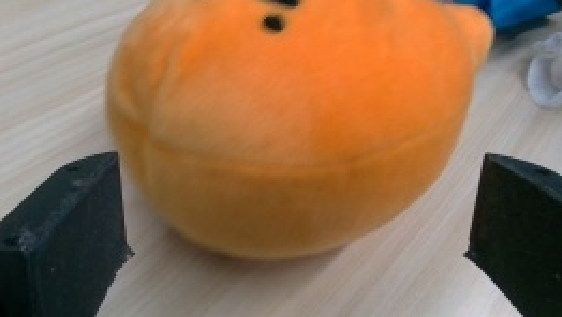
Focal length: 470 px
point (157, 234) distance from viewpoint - 19.3 cm
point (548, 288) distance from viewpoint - 8.0 cm
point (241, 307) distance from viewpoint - 17.9 cm
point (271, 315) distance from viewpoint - 17.9 cm
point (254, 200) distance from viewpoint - 13.1 cm
